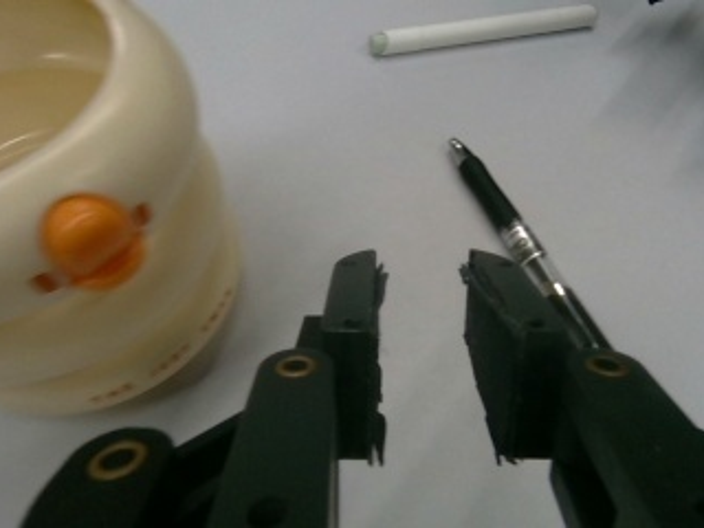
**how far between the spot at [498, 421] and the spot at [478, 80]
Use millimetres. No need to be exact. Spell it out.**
two hundred twenty-four millimetres

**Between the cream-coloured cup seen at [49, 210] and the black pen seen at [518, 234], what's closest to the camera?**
the cream-coloured cup

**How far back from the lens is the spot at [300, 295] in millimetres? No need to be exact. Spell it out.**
one hundred ninety millimetres

